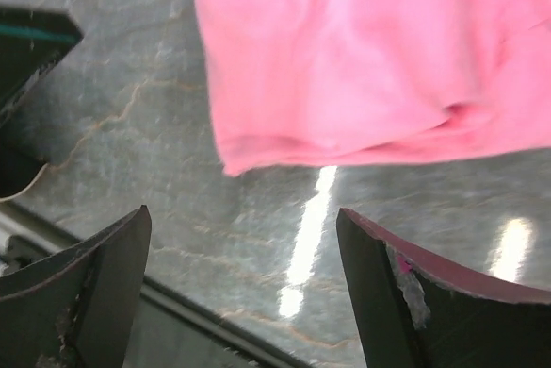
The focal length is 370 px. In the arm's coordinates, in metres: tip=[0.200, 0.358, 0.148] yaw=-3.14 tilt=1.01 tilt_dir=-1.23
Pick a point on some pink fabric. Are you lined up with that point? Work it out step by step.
Pink fabric: at (357, 52)
Spot straight below the gripper: (333, 204)
Error right in the picture ≈ 0.028 m
Error up in the picture ≈ 0.096 m
Picture right, in the arm's axes = (cos(yaw), sin(yaw)) = (cos(-3.14), sin(-3.14)) = (-1.000, -0.002)
Picture up, in the arm's axes = (-sin(yaw), cos(yaw)) = (0.002, -1.000)
Move = error right × picture right + error up × picture up = 0.028 × (-1.000, -0.002) + 0.096 × (0.002, -1.000) = (-0.028, -0.096) m
Goal = tip + move = (0.200, 0.358) + (-0.028, -0.096) = (0.172, 0.262) m
Distance to move = √((-0.028)² + (-0.096)²) = 0.100 m
Lined up (within 0.02 m)? 0.100 ≥ 0.02, so no
